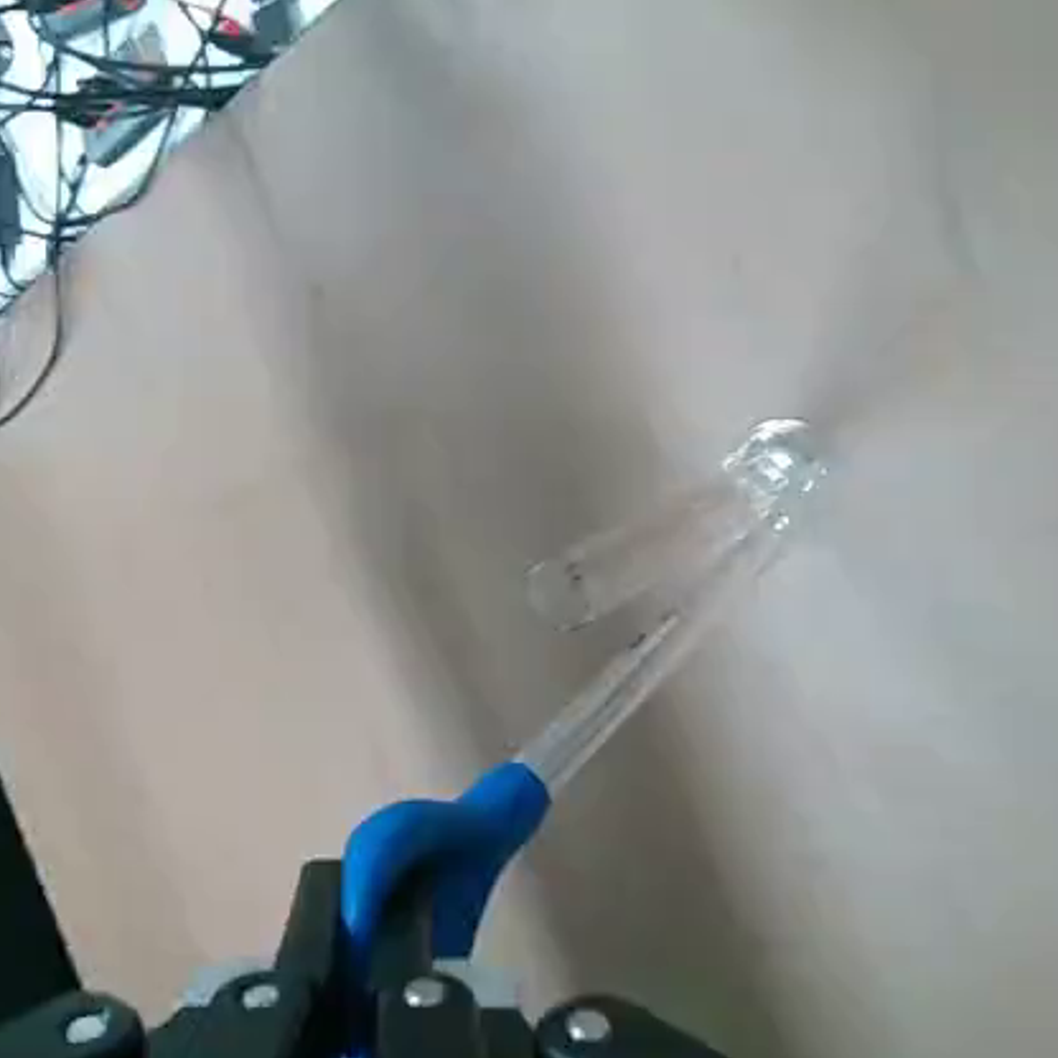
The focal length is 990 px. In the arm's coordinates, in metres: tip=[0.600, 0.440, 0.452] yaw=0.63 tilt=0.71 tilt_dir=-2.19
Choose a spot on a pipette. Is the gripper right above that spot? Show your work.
Pipette: pixel (448, 845)
Where the gripper would land: (550, 775)
Gap right in the picture ~ 0.008 m (as if seen from straight overhead; perspective puts the point's pixel left of the landing spot)
Gap up in the picture ~ 0.011 m (as if seen from straight overhead; perspective puts the point's pixel below the landing spot)
Picture right, in the arm's axes = (cos(yaw), sin(yaw)) = (cos(0.63), sin(0.63)) = (0.808, 0.589)
Picture up, in the arm's axes = (-sin(yaw), cos(yaw)) = (-0.589, 0.808)
Move = gap right * picture right + gap up * picture up = 0.008 * (0.808, 0.589) + 0.011 * (-0.589, 0.808) = (0.000, 0.014) m
Target = tip + move = (0.600, 0.440) + (0.000, 0.014) = (0.600, 0.454) m
Length of the move = sqrt(0.000**2 + 0.014**2) = 0.014 m
Lined up (within 0.02 m)? 0.014 < 0.02, so yes
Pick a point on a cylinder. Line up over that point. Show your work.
Cylinder: pixel (675, 535)
Where the gripper would land: (550, 775)
Gap right in the picture ~ -0.096 m (as if seen from straight overhead; perspective puts the point's pixel right of the landing spot)
Gap up in the picture ~ -0.029 m (as if seen from straight overhead; perspective puts the point's pixel above the landing spot)
Picture right, in the arm's axes = (cos(yaw), sin(yaw)) = (cos(0.63), sin(0.63)) = (0.808, 0.589)
Picture up, in the arm's axes = (-sin(yaw), cos(yaw)) = (-0.589, 0.808)
Move = gap right * picture right + gap up * picture up = -0.096 * (0.808, 0.589) + (-0.029) * (-0.589, 0.808) = (-0.060, -0.080) m
Target = tip + move = (0.600, 0.440) + (-0.060, -0.080) = (0.540, 0.360) m
Length of the move = sqrt((-0.060)**2 + (-0.080)**2) = 0.100 m
Lined up before the move (within 0.02 m)? 0.100 >= 0.02, so no
